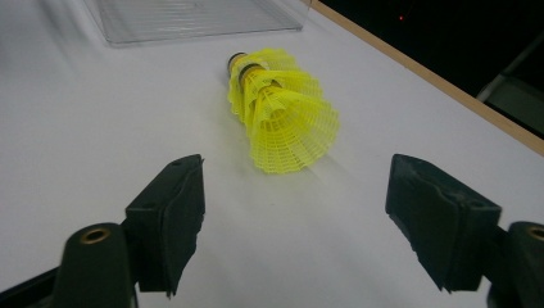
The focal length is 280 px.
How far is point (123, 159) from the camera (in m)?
0.185
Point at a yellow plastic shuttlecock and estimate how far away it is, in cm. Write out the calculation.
Position in the image: (289, 127)
Opposite edges: (260, 53), (306, 165)
Apparent size = √((306 - 260)² + (165 - 53)²) = 121 px
True size ≈ 9.5 cm
Depth = focal length × true size / apparent size = 280 × 9.5 / 121 = 22.0 cm
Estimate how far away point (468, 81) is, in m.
1.405
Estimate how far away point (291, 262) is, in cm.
16.4
